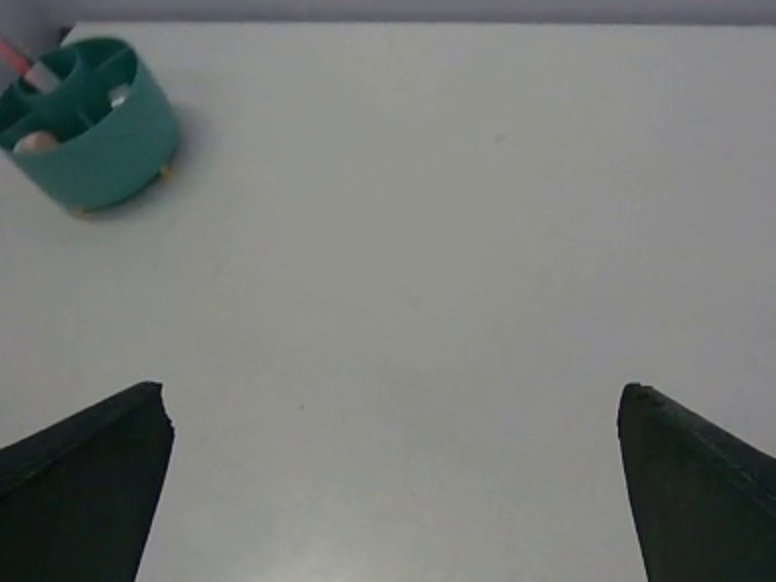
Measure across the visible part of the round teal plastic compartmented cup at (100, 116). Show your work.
Actual size ~ 13.5 cm
Endpoints: (31, 176), (149, 74)
Size in pixels = sqrt((149 - 31)**2 + (176 - 74)**2) = 156 px
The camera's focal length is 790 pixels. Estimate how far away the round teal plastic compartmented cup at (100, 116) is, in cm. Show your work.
Distance from the camera = focal length * actual size / size in pixels = 790 * 13.5 / 156 = 68.4 cm
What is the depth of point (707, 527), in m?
0.104
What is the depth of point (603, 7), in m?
0.705
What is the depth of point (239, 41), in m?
0.831
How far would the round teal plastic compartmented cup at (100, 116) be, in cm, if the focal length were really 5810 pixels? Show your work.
Distance from the camera = focal length * actual size / size in pixels = 5810 * 13.5 / 156 = 502.8 cm
